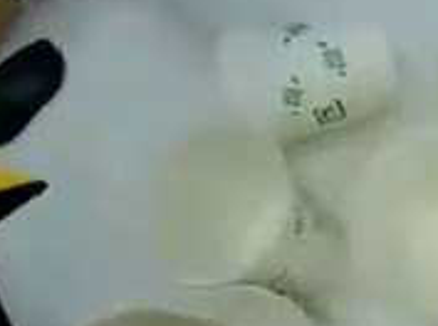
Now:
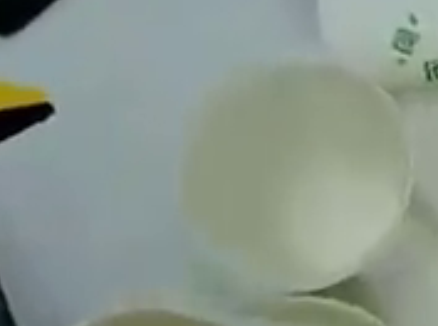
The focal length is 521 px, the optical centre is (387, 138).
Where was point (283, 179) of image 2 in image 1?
[207, 209]
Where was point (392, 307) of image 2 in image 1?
[327, 309]
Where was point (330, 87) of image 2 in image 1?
[230, 138]
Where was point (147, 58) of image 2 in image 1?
[117, 145]
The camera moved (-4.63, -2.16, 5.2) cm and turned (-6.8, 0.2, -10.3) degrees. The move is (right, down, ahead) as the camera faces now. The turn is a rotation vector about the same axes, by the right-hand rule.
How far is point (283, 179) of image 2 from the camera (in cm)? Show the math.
Match in image 1: (207, 209)
Lens distortion: too large to triangulate
Depth by eye ≈ 15.8 cm
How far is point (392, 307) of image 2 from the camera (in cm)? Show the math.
Match in image 1: (327, 309)
Lens distortion: too large to triangulate
Depth by eye ≈ 21.3 cm
